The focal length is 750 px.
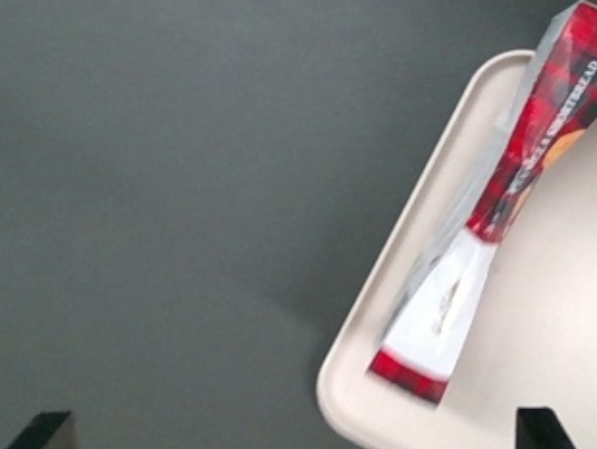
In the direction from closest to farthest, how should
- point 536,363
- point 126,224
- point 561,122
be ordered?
point 561,122 < point 536,363 < point 126,224

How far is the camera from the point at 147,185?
496mm

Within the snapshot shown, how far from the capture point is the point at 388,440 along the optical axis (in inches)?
19.22

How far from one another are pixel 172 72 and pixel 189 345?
179 mm

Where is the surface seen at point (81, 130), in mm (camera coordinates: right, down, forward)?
(-142, -63, 498)

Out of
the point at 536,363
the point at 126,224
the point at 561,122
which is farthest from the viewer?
the point at 126,224

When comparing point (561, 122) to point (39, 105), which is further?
point (39, 105)

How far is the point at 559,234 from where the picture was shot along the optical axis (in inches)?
17.96

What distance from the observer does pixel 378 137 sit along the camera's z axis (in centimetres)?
46.8

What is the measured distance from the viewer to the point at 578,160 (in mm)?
449

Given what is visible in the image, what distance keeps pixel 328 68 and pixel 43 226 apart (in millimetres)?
217

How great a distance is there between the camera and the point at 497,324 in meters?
0.47

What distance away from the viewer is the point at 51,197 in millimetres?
507

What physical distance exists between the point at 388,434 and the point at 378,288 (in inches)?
3.76

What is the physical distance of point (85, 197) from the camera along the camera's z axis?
50.3 centimetres

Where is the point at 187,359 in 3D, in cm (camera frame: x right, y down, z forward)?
(-7.2, 8.8, 50.5)

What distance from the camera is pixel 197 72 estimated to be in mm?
482

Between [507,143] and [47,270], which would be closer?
[507,143]

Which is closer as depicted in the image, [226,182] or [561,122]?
[561,122]

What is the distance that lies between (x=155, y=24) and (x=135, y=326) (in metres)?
0.20

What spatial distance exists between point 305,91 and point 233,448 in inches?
9.40

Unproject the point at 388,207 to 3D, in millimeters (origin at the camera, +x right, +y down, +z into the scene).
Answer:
(57, -11, 472)

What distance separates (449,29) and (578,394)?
0.24 meters
